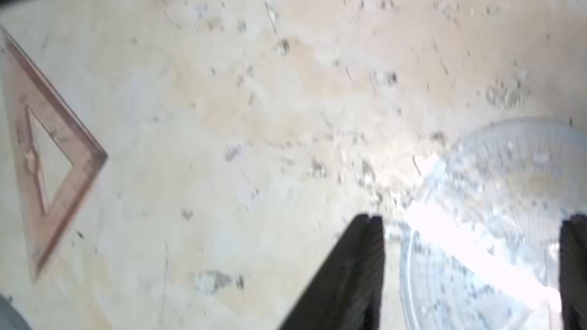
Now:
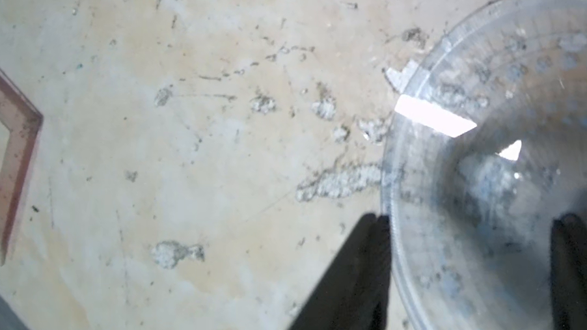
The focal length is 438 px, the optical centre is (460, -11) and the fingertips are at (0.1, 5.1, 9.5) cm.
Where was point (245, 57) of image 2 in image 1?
[307, 133]
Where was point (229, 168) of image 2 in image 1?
[279, 216]
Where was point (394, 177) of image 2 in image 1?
[411, 234]
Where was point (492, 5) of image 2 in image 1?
[493, 126]
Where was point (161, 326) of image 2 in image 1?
out of view
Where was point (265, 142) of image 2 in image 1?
[313, 199]
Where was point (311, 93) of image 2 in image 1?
[356, 167]
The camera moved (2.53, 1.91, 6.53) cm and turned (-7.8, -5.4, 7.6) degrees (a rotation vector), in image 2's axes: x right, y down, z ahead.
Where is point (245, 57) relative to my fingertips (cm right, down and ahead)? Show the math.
In image 1: (307, 133)
Lens distortion: small
Without the rotation = (307, 133) rotated by (7.8, 5.4, -7.6) degrees = (372, 82)
Disparity in x = 372 - 245 = 127 px
Pixels from centre = 372 - 460 = -88 px
Depth = (focal length * move right - pixels from centre * move ahead) / disparity = (438 * 2.53 - (-88) * 6.53) / 127 = (1108.14 - (-574.64)) / 127 = 1682.78 / 127 = 13.3 cm
Right of the camera ~ -6.5 cm
Down from the camera ~ 1.9 cm
From the fingertips = (right, down, depth) - fingertips = (-6.5, 1.9, 13.3) - (0.1, 5.1, 9.5) = (-6.6, -3.2, 3.8) cm
Between the fingers? no
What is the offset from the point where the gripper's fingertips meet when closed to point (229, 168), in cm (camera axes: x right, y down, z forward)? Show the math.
In image 1: (279, 216)
Lens distortion: small
Without the rotation = (279, 216) rotated by (7.8, 5.4, -7.6) degrees = (359, 157)
Disparity in x = 359 - 229 = 130 px
Pixels from centre = 359 - 460 = -101 px
Depth = (focal length * move right - pixels from centre * move ahead) / disparity = (438 * 2.53 - (-101) * 6.53) / 130 = (1108.14 - (-659.53)) / 130 = 1767.67 / 130 = 13.6 cm
Right of the camera ~ -7.2 cm
Down from the camera ~ 5.2 cm
From the fingertips = (right, down, depth) - fingertips = (-7.2, 5.2, 13.6) - (0.1, 5.1, 9.5) = (-7.3, 0.1, 4.1) cm
Between the fingers? no
